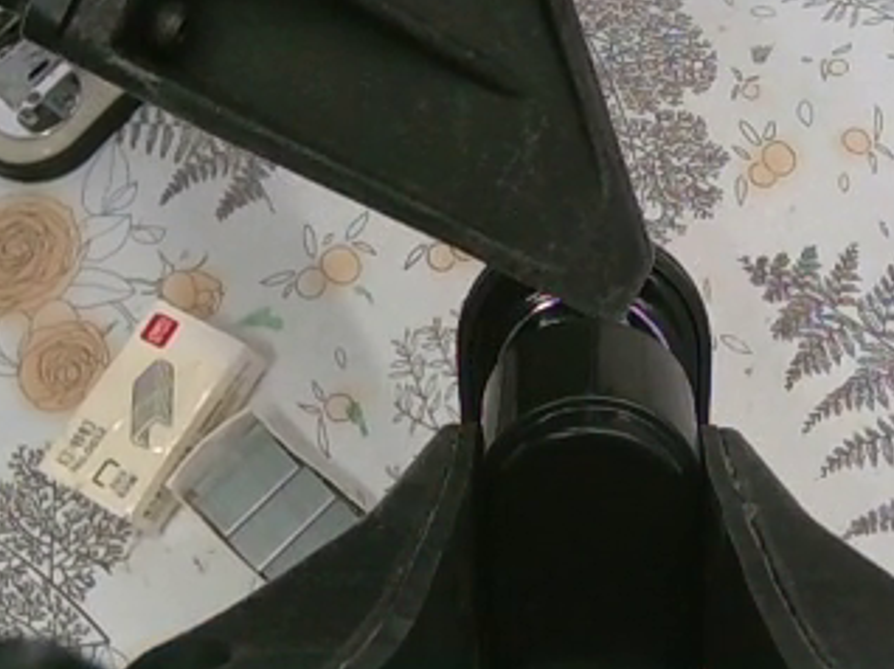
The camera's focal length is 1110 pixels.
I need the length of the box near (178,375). 5.3 cm
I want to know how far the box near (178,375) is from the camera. 29.1 cm
